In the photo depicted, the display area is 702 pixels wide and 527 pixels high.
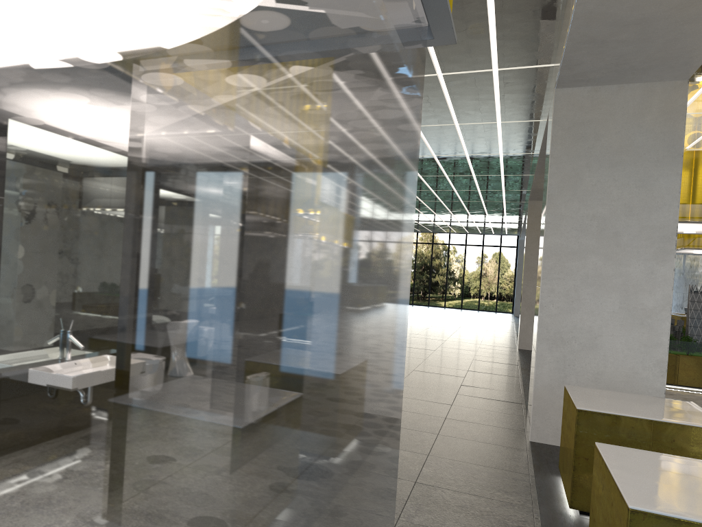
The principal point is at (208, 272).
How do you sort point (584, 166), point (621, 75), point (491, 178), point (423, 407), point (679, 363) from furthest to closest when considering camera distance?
point (491, 178), point (679, 363), point (423, 407), point (584, 166), point (621, 75)

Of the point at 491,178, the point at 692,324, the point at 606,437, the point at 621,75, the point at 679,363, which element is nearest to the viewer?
the point at 606,437

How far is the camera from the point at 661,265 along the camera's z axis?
8.23 metres

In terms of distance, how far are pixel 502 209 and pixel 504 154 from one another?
13.9 meters

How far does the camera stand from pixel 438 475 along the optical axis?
23.4 feet

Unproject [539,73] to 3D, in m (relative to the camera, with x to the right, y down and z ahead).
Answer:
(5.53, -3.31, 9.76)

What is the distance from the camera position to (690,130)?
12593mm

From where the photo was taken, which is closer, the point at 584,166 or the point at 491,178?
the point at 584,166

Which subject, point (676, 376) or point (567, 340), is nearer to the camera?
point (567, 340)

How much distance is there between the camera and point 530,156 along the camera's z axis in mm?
16144

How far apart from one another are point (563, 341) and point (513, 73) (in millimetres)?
4497

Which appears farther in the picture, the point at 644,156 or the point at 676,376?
the point at 676,376

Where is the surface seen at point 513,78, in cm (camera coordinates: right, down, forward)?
(526, -333, 1007)

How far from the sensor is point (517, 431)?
9475 mm

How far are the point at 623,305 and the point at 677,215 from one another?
141cm

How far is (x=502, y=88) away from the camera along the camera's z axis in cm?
1061

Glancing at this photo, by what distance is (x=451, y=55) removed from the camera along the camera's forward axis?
30.3 feet

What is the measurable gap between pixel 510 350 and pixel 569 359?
12781 millimetres

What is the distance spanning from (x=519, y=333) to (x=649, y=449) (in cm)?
1688

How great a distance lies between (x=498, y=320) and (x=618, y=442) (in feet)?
108

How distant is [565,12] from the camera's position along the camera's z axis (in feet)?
24.2

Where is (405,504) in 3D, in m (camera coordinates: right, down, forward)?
(2.07, 2.44, 6.18)

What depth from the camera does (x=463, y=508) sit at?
6.16 m
